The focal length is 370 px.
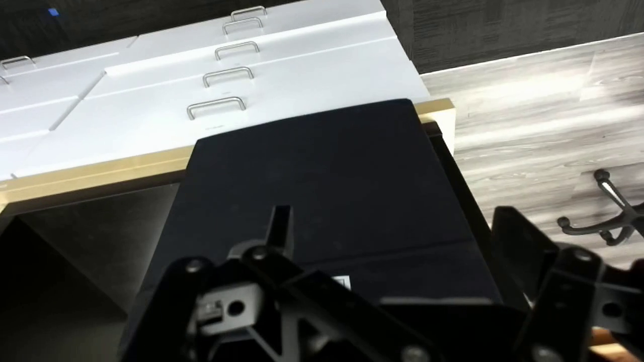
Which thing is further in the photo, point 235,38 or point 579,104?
point 579,104

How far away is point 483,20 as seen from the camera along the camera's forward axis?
1.40m

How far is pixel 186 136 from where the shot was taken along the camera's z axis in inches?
26.59

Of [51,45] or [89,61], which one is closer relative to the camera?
[89,61]

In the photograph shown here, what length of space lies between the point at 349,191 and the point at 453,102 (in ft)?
4.59

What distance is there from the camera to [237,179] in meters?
0.45

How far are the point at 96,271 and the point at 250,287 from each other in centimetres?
79.7

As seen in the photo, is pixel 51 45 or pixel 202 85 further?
pixel 51 45

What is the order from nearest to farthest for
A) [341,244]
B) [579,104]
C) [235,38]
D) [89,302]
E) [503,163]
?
[341,244], [89,302], [235,38], [579,104], [503,163]

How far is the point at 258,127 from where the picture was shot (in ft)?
1.79

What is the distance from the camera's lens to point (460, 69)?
5.034 ft

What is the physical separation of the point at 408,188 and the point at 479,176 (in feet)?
5.63

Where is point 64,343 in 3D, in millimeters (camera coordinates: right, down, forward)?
(-493, 306, 703)

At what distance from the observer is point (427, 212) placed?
0.36 m

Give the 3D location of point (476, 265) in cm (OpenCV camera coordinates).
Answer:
(12.9, 7.0, 31.4)

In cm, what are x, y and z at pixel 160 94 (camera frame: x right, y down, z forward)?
(-37.5, -20.3, 84.8)

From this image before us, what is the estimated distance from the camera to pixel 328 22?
38.86 inches

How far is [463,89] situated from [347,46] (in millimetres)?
922

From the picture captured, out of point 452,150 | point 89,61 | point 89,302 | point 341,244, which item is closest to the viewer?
point 341,244

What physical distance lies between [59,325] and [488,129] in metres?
1.74

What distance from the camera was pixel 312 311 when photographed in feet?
0.28

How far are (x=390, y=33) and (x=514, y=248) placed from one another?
2.729 feet

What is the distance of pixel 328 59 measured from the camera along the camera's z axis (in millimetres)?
821
